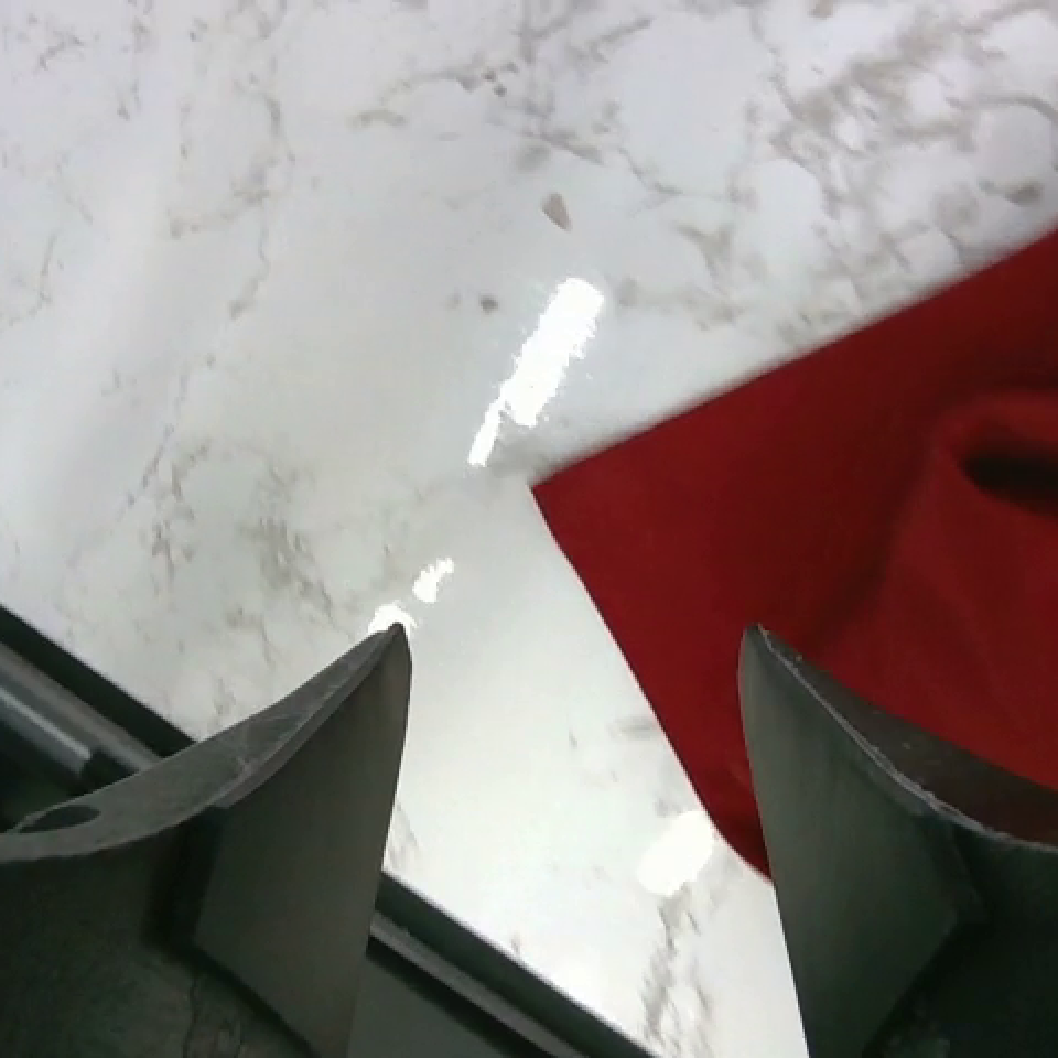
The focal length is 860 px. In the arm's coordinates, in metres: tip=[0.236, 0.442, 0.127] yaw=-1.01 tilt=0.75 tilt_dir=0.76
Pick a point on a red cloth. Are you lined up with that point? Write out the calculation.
Red cloth: at (1006, 505)
Going straight down, the gripper lands at: (643, 551)
Offset right in the image ~ 0.090 m
Offset up in the image ~ 0.020 m
Image right, in the arm's axes = (cos(yaw), sin(yaw)) = (cos(-1.01), sin(-1.01)) = (0.532, -0.847)
Image up, in the arm's axes = (-sin(yaw), cos(yaw)) = (0.847, 0.532)
Move = offset right * image right + offset up * image up = 0.090 * (0.532, -0.847) + 0.020 * (0.847, 0.532) = (0.065, -0.066) m
Target = tip + move = (0.236, 0.442) + (0.065, -0.066) = (0.301, 0.376) m
Distance to move = sqrt(0.065**2 + (-0.066)**2) = 0.093 m
Lined up (within 0.02 m)? 0.093 >= 0.02, so no
